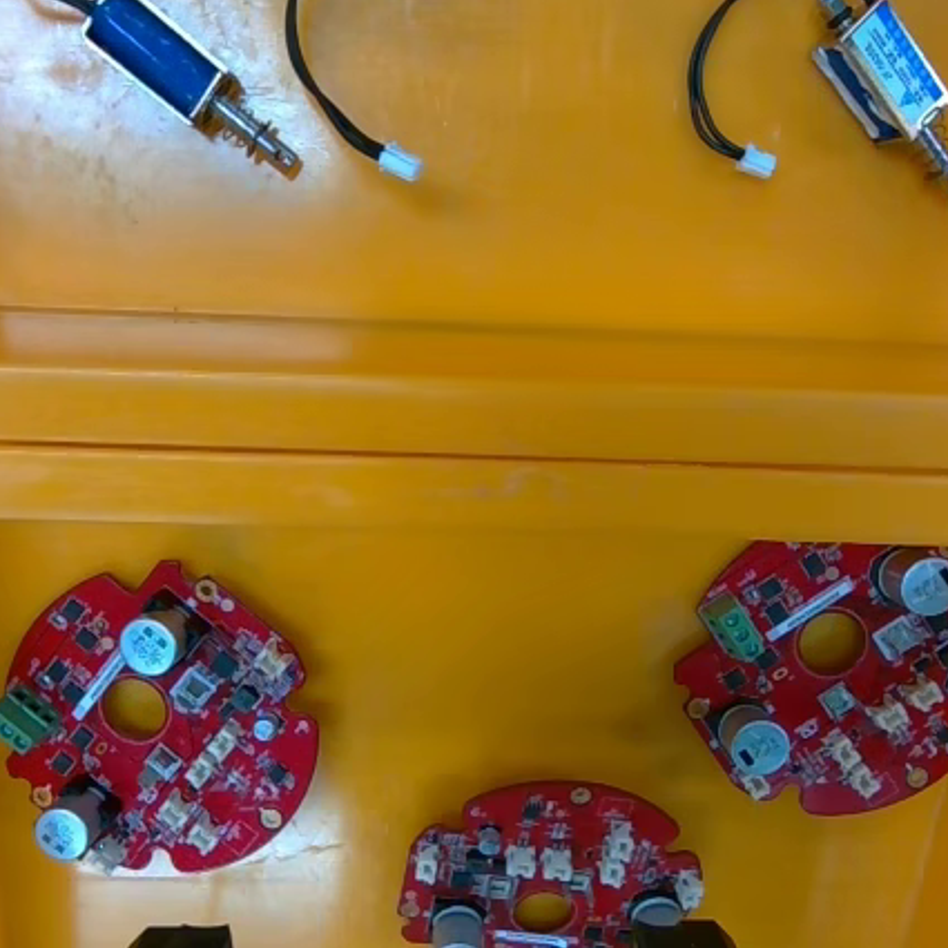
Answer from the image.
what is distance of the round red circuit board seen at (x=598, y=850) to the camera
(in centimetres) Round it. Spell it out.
twenty-six centimetres

